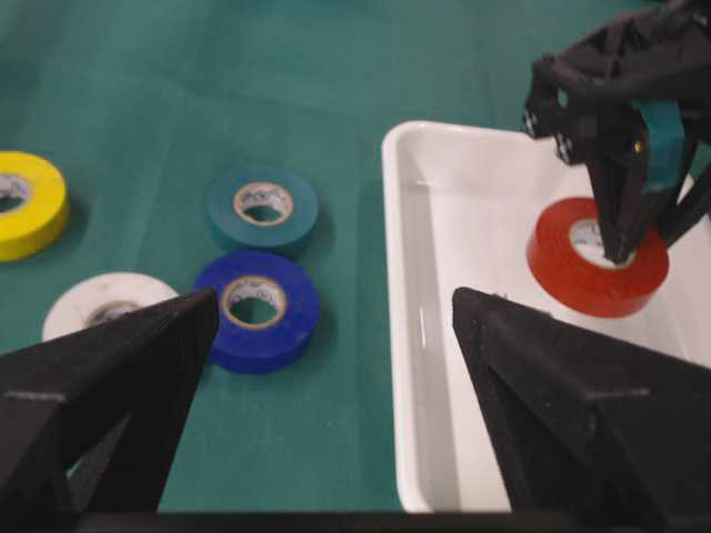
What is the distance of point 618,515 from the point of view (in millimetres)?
81

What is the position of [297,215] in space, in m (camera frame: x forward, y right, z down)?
(0.448, -0.035, -0.037)

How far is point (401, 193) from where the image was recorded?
17.53 inches

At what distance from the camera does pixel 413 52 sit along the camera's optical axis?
24.14 inches

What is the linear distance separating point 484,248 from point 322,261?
11.2 cm

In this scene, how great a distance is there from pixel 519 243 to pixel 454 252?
4.9 centimetres

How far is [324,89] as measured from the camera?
0.561 meters

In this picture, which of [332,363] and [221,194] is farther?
[221,194]

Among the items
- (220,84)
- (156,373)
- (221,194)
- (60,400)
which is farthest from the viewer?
(220,84)

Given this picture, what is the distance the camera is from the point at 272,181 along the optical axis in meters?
0.467

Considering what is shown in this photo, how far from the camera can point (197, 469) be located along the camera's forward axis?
1.165 feet

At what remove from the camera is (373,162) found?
517mm

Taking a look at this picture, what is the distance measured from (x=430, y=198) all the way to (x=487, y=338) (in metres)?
0.378

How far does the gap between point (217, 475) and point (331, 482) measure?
0.057 m

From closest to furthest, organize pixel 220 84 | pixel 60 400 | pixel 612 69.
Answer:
pixel 60 400 < pixel 612 69 < pixel 220 84

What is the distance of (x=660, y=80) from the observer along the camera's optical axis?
0.964 ft

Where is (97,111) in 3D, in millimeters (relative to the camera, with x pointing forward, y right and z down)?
(504, -179, -115)

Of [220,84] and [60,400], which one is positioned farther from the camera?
[220,84]

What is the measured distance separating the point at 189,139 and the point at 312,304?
0.565 ft

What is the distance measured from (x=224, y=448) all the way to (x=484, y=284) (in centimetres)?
19.7

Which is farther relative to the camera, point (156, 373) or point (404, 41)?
point (404, 41)

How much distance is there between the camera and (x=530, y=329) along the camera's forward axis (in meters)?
0.115

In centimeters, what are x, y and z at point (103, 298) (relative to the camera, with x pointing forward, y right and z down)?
(38.8, -13.4, 1.2)
